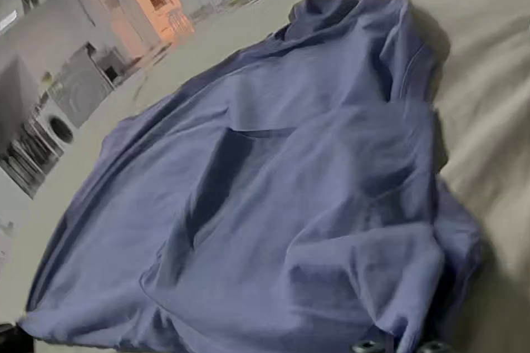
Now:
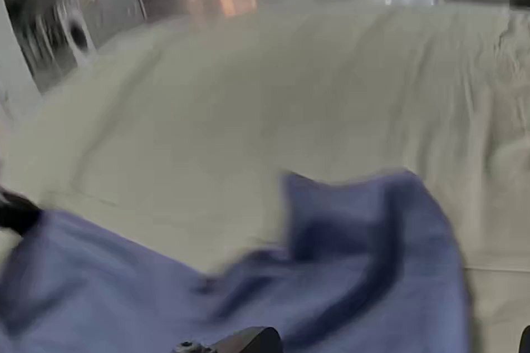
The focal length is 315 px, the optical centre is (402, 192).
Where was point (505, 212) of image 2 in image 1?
[424, 8]
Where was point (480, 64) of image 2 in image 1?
out of view
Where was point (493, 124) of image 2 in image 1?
out of view
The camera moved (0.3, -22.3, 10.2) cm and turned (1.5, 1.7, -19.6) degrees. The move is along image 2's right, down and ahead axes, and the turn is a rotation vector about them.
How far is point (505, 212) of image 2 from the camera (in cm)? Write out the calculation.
In image 1: (424, 8)
Lens distortion: too large to triangulate
Estimated depth ≈ 26.7 cm
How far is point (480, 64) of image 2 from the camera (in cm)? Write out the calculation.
In image 1: out of view, so can't triangulate
Estimated depth ≈ 46.7 cm
